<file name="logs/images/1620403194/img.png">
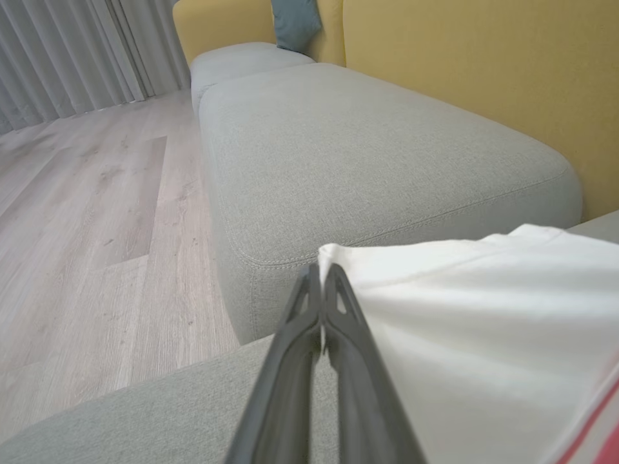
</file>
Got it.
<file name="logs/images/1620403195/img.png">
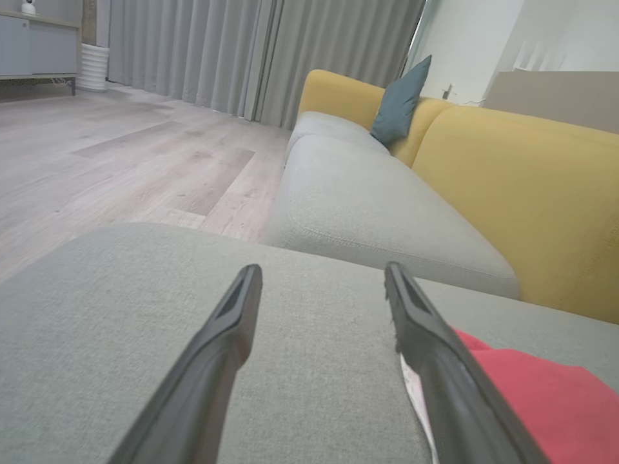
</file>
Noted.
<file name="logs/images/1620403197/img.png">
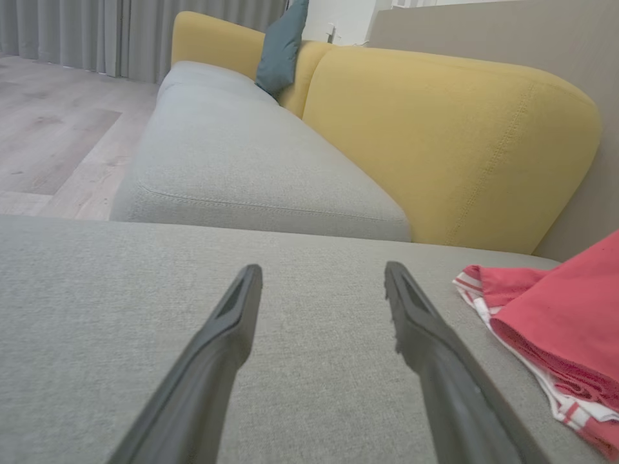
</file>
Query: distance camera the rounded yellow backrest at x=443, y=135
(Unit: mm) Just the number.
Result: 672
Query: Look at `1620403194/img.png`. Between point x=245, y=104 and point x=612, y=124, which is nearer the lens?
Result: point x=612, y=124
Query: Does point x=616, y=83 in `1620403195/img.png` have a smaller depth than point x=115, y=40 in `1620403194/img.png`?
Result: yes
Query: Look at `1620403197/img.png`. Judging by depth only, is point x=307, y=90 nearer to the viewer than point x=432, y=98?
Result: no
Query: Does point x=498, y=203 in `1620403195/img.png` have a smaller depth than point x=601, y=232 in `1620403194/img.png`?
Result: no
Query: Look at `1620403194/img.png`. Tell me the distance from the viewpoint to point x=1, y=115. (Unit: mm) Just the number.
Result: 2735
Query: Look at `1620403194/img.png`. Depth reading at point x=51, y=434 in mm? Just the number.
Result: 224
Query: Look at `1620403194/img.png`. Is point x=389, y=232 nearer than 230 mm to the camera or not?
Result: no
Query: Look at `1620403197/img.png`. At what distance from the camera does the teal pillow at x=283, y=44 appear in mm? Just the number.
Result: 1645
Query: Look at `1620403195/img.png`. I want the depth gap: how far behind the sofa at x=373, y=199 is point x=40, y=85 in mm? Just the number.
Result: 1733
